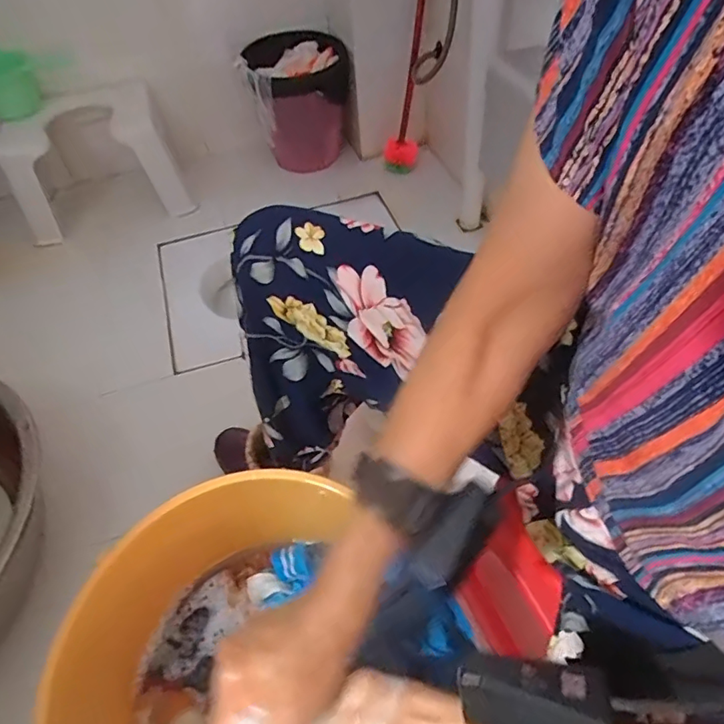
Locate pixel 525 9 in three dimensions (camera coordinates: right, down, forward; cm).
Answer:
(29.2, -62.9, 93.5)

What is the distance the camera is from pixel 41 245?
131.9 cm

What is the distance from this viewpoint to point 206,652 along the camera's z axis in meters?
0.53

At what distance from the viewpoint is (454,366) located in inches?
13.73

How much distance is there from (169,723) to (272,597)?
13.9 cm

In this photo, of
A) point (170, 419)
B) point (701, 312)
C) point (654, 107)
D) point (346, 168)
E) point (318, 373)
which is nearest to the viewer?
point (654, 107)

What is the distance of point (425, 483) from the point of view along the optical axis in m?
0.35

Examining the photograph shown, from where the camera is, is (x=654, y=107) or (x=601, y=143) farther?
(x=601, y=143)

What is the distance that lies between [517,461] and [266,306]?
0.917ft

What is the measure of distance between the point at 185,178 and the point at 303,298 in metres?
1.07

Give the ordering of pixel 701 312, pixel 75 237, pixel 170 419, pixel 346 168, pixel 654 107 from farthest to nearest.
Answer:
pixel 346 168 > pixel 75 237 > pixel 170 419 > pixel 701 312 > pixel 654 107

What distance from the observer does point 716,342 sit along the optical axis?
0.776ft

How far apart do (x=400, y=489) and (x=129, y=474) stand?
67.7 centimetres

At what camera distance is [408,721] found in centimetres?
29.8

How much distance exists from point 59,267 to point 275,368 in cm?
104.7

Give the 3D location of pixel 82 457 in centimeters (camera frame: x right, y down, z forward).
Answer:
(-45.9, 15.6, 86.1)

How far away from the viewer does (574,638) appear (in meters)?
0.42

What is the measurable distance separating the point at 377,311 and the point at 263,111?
3.439 ft

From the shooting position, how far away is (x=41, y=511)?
776 mm

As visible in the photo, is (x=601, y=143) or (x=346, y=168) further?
(x=346, y=168)

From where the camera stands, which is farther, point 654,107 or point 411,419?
point 411,419

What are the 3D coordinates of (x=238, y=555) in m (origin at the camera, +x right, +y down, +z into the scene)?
(-0.139, 0.217, 0.590)

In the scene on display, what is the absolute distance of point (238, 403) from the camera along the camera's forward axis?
99.8cm
